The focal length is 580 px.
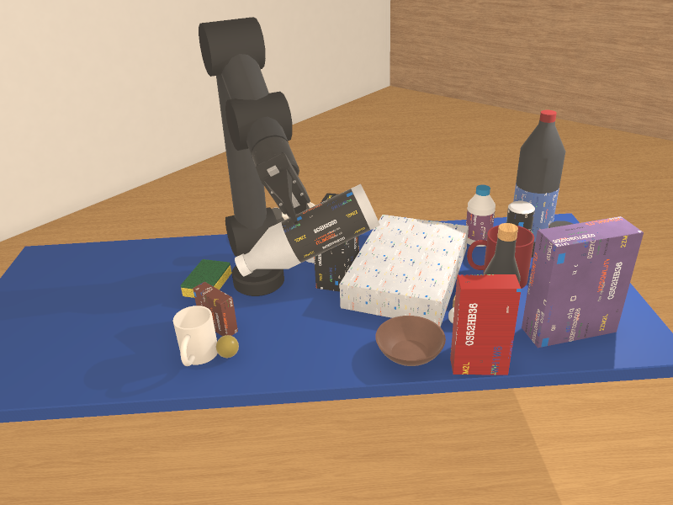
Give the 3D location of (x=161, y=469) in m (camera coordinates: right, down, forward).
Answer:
(-0.502, 0.621, 1.673)

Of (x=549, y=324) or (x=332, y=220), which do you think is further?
(x=549, y=324)

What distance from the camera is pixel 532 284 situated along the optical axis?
1011 millimetres

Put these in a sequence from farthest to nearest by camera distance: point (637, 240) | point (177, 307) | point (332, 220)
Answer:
point (177, 307), point (637, 240), point (332, 220)

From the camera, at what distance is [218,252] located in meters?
1.35

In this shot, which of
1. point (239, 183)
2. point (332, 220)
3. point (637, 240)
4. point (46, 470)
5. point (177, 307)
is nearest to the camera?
point (332, 220)

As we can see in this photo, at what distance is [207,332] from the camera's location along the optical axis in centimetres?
100.8

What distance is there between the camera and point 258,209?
1117 millimetres

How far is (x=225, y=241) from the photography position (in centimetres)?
139.0

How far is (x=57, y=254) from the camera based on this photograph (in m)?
1.37

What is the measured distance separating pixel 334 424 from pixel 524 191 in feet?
3.14

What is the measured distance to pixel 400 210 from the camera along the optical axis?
295.2cm

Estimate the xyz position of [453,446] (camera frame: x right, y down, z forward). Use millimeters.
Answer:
(339, 564, 1700)

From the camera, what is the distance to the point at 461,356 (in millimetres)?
960

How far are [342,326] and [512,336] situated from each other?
31.9cm

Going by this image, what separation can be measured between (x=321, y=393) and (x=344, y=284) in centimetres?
23.1

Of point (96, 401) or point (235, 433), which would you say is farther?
point (235, 433)

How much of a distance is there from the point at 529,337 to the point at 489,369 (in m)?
0.13

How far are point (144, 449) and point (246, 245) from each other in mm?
936

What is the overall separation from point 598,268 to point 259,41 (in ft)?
2.18

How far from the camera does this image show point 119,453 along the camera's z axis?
5.666ft

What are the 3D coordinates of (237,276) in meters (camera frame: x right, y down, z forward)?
(-0.203, 0.049, 1.199)

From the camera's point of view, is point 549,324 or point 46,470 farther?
point 46,470
